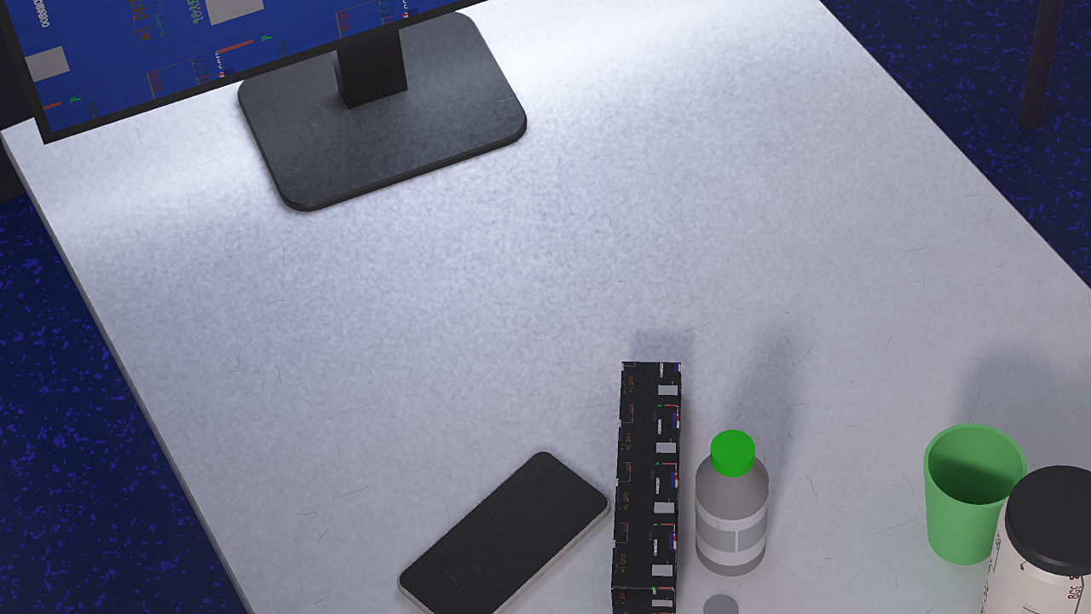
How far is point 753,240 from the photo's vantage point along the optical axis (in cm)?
166.6

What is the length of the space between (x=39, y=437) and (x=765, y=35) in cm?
114.4

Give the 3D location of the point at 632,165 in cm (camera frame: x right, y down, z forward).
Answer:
(7.2, -11.8, 172.4)

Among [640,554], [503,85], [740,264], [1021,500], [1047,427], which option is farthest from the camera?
[503,85]

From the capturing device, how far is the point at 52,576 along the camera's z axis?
94.09 inches

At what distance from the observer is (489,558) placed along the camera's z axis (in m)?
1.486

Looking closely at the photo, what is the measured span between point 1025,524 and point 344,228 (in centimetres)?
63.7

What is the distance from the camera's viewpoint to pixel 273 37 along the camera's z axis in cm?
166.2

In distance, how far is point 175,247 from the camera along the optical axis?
5.569 feet

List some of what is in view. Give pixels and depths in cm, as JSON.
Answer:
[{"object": "bottle", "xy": [731, 506], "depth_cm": 140.5}, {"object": "phone", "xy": [505, 540], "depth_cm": 149.5}]

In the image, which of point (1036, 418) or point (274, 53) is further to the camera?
point (274, 53)

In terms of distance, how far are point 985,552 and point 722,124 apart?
46.5 centimetres

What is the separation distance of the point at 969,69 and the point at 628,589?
61.26 inches

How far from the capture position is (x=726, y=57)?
1795 millimetres

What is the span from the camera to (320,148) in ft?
5.718

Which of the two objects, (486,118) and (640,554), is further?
(486,118)

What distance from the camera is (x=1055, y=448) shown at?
5.007ft

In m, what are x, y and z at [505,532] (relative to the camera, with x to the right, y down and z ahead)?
(-0.029, 0.164, 1.499)
